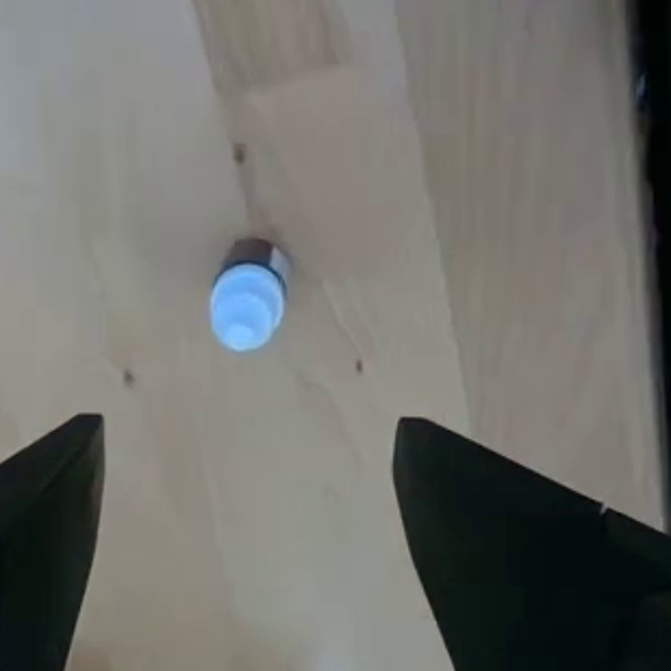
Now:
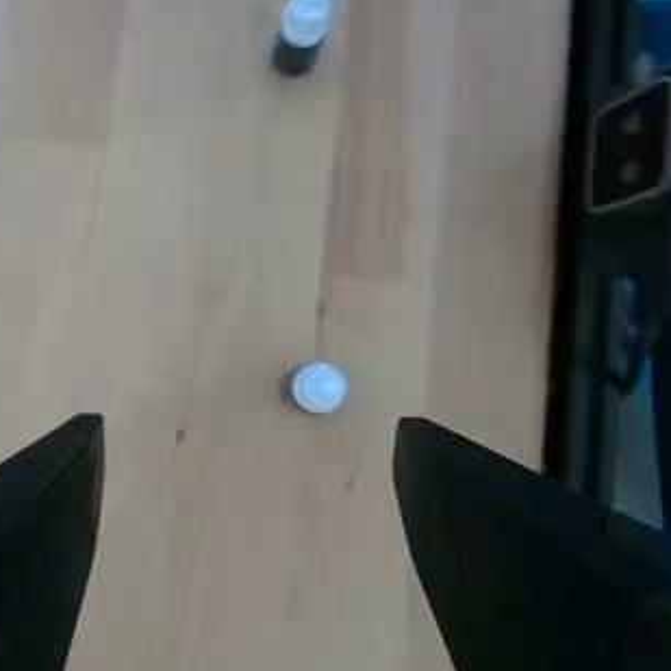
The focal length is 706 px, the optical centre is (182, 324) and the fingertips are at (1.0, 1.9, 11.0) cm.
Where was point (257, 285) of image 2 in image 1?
[134, 154]
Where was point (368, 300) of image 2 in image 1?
[300, 110]
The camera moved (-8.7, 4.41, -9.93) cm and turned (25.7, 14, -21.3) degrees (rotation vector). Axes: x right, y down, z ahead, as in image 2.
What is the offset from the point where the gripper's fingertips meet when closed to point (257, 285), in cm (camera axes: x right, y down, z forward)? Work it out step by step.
In image 1: (134, 154)
Lens distortion: small
Without the rotation = (134, 154) rotated by (-25.7, -14, 21.3) degrees = (-35, 430)
Disparity in x = -35 - 257 = -292 px
Pixels from centre = -35 - 182 = -217 px
Depth = (focal length × move right - pixels from centre × move ahead) / disparity = (706 × (-8.7) - (-217) × (-9.93)) / (-292) = (-6142.2 - 2154.81) / (-292) = -8297.01 / (-292) = 28.4 cm
Right of the camera = (x - centre x) × depth / focal length = (257 - 182) × 28.4 / 706 = 3.0 cm
Down from the camera = (y - centre y) × depth / focal length = (285 - 324) × 28.4 / 706 = -1.6 cm
Offset = (right, down, depth) - fingertips = (3.0, -1.6, 28.4) - (1.0, 1.9, 11.0) = (2.0, -3.5, 17.4) cm
Would closing now pinch that exact spot? no
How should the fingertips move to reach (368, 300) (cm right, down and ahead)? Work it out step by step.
In image 1: (300, 110)
Lens distortion: small
Without the rotation = (300, 110) rotated by (-25.7, -14, 21.3) degrees = (135, 452)
Disparity in x = 135 - 368 = -233 px
Pixels from centre = 135 - 182 = -47 px
Depth = (focal length × move right - pixels from centre × move ahead) / disparity = (706 × (-8.7) - (-47) × (-9.93)) / (-233) = (-6142.2 - 466.71) / (-233) = -6608.91 / (-233) = 28.4 cm
Right of the camera = (x - centre x) × depth / focal length = (368 - 182) × 28.4 / 706 = 7.5 cm
Down from the camera = (y - centre y) × depth / focal length = (300 - 324) × 28.4 / 706 = -1.0 cm
Offset = (right, down, depth) - fingertips = (7.5, -1.0, 28.4) - (1.0, 1.9, 11.0) = (6.5, -2.9, 17.4) cm
Would closing now pinch that exact spot? no
